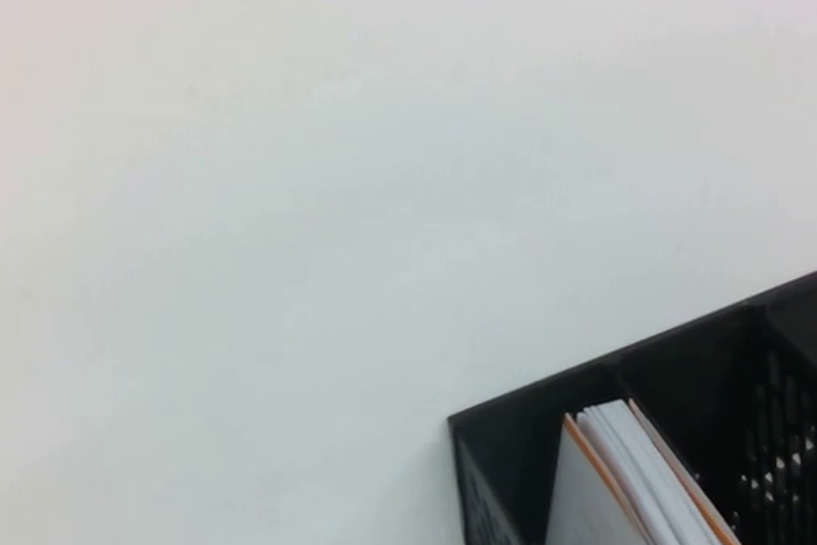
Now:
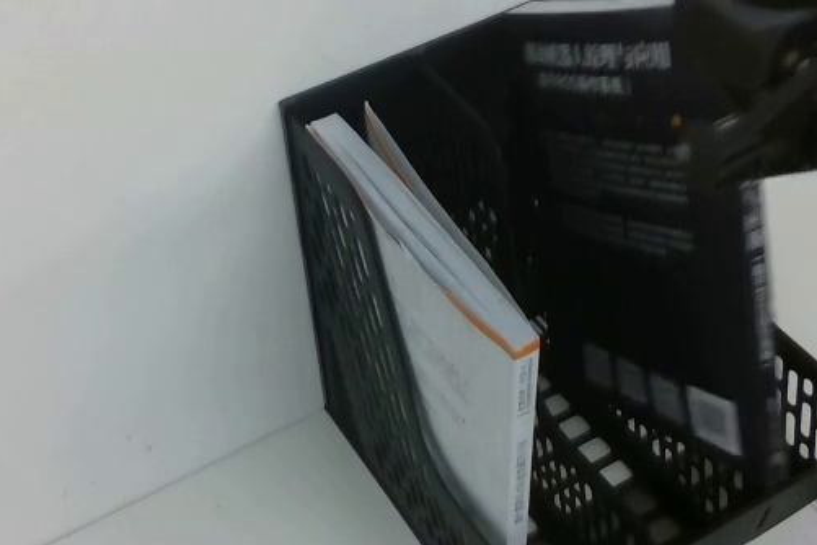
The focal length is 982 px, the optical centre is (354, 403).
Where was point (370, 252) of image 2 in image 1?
out of view
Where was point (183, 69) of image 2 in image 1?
[349, 392]
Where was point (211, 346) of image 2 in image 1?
out of view
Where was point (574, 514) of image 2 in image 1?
out of view
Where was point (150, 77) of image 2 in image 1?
[314, 401]
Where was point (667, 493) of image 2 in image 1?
out of view
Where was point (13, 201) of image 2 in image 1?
[163, 520]
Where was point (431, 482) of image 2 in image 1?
out of view
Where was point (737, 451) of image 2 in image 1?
out of view
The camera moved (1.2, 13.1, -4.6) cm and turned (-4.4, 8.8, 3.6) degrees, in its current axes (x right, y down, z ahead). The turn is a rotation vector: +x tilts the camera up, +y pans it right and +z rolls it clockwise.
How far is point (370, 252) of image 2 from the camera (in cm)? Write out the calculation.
Match in image 1: out of view, so can't triangulate
Depth ≈ 49.6 cm
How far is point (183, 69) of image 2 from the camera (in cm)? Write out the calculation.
Match in image 1: (349, 392)
Lens distortion: small
Corrected for the turn = (349, 392) rotated by (4.4, -8.8, -3.6) degrees = (193, 321)
Parallax in y = 321 − 69 = 252 px
Pixels from centre = 321 − 403 = -82 px
Depth = (focal length × move down − pixels from centre × move ahead) ÷ parallax = (982 × 13.1 − (-82) × (-4.6)) ÷ 252 = (12864.2 − 377.2) ÷ 252 = 12487 ÷ 252 = 49.6 cm
